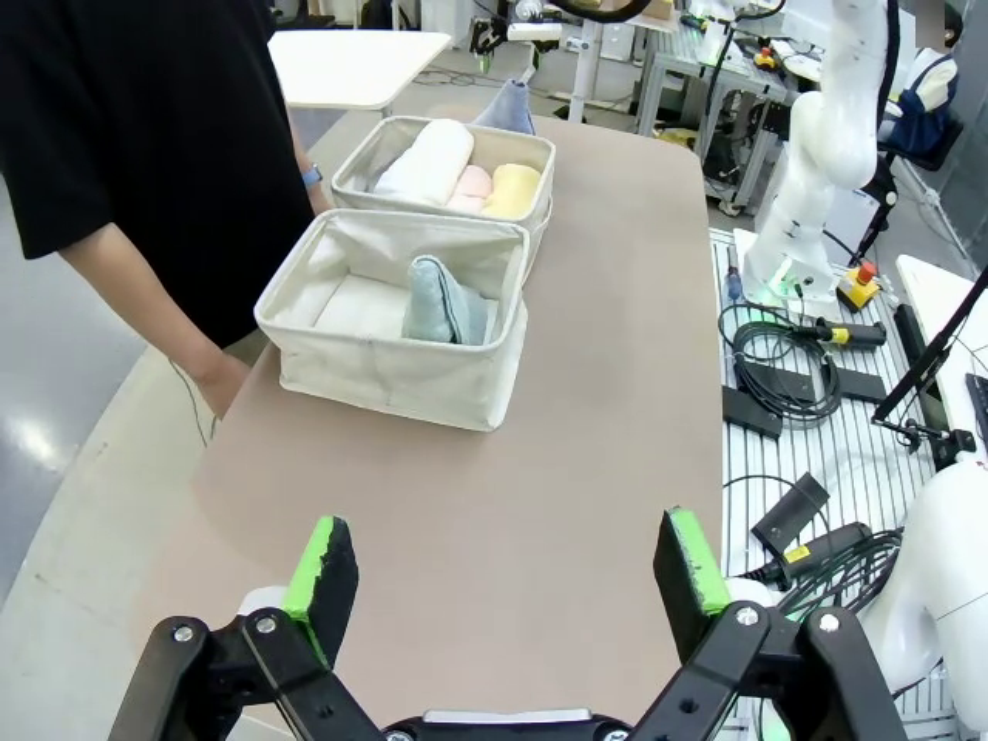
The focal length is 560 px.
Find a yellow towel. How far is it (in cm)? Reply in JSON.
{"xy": [514, 190], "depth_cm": 78.2}
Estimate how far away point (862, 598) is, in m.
0.59
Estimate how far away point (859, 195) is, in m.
1.89
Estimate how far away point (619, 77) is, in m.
3.33
